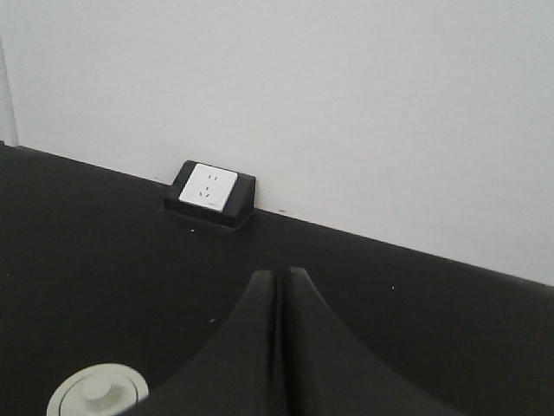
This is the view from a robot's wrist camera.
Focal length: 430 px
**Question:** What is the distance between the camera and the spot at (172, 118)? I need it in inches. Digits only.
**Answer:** 32.4

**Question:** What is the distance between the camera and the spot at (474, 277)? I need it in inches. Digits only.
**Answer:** 28.2

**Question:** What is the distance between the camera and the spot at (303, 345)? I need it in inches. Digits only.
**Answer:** 3.3

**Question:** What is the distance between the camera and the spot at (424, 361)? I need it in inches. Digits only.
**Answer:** 21.5

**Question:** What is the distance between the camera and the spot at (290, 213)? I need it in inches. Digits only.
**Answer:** 32.6

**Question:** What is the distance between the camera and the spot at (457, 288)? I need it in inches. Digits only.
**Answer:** 27.0

